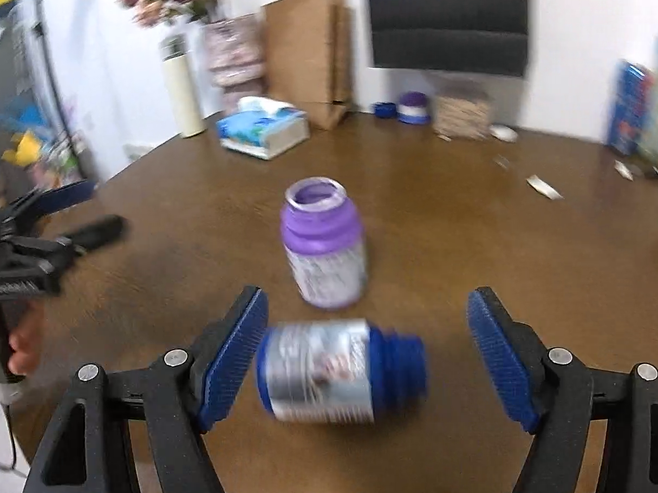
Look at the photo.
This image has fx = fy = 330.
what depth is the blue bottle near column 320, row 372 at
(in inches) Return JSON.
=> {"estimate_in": 6.6}
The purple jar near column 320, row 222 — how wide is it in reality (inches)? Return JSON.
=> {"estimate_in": 2.4}
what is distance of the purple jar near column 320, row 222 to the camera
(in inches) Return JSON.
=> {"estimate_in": 9.1}
